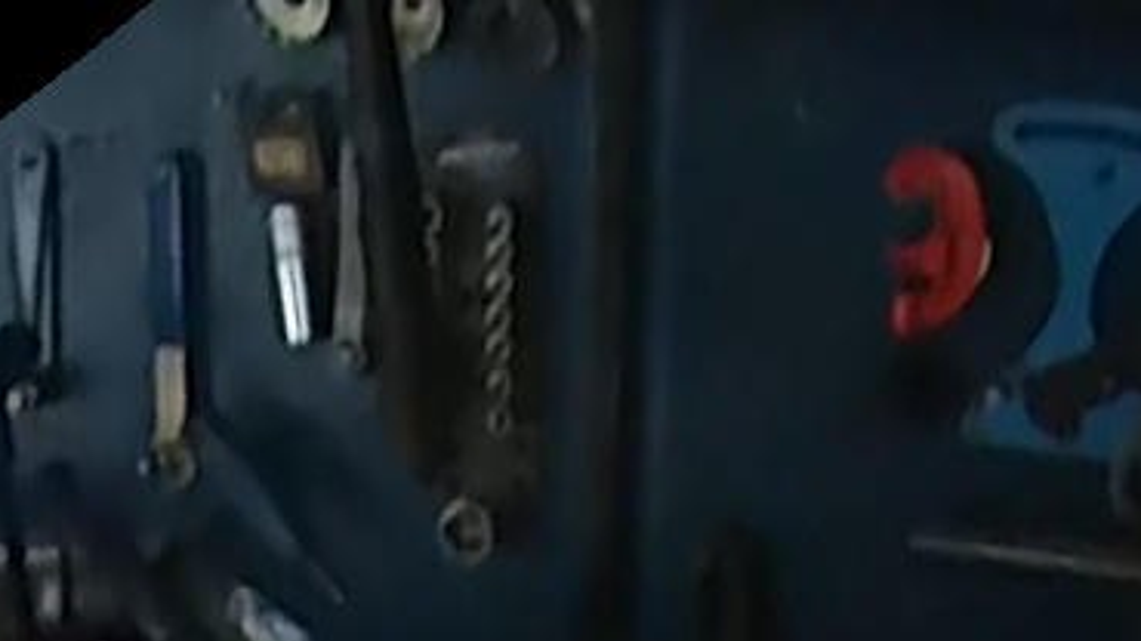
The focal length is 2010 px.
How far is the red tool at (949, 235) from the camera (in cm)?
113.3
